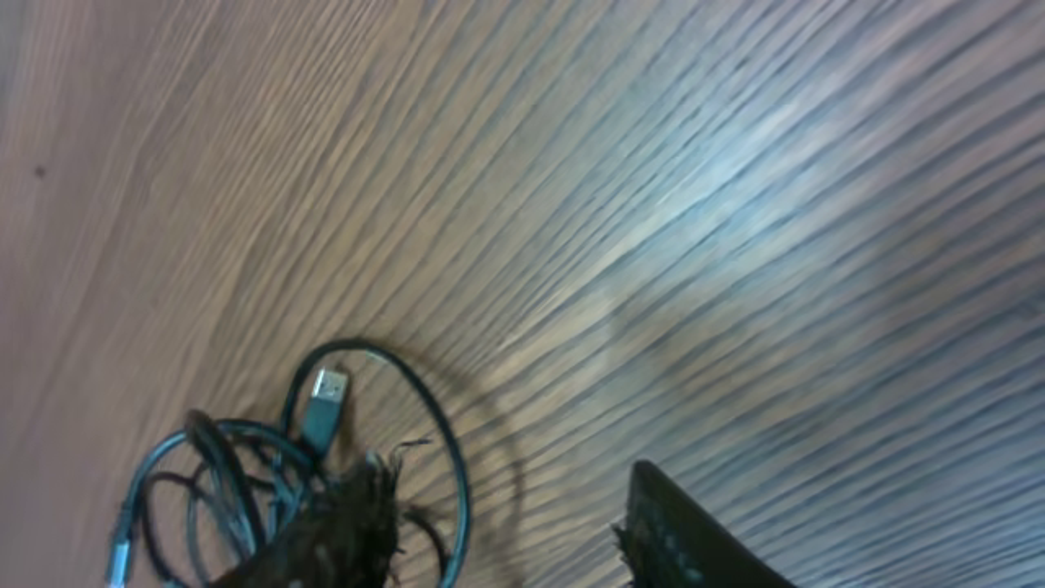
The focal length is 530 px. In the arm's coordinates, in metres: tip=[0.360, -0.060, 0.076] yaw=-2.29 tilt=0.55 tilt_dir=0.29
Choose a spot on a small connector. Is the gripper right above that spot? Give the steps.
Small connector: pixel (320, 423)
Going straight down, the gripper lands at: (643, 365)
Error right in the image ≈ -0.149 m
Error up in the image ≈ -0.050 m
Image right, in the arm's axes = (cos(yaw), sin(yaw)) = (cos(-2.29), sin(-2.29)) = (-0.659, -0.752)
Image up, in the arm's axes = (-sin(yaw), cos(yaw)) = (0.752, -0.659)
Move = error right × image right + error up × image up = -0.149 × (-0.659, -0.752) + (-0.050) × (0.752, -0.659) = (0.061, 0.145) m
New position = tip + move = (0.360, -0.060) + (0.061, 0.145) = (0.421, 0.085) m
Length of the move = √(0.061² + 0.145²) = 0.157 m
Lined up (within 0.02 m)? 0.157 ≥ 0.02, so no
